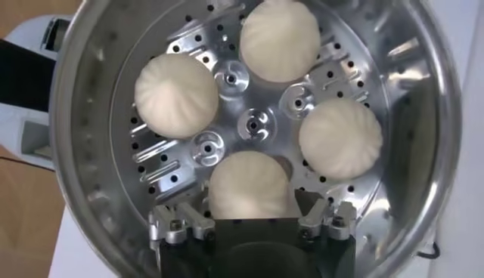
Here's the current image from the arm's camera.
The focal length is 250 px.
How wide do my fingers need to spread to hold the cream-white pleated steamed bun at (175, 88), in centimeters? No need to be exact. 7 centimeters
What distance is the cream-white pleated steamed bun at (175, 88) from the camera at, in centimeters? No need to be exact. 20 centimeters
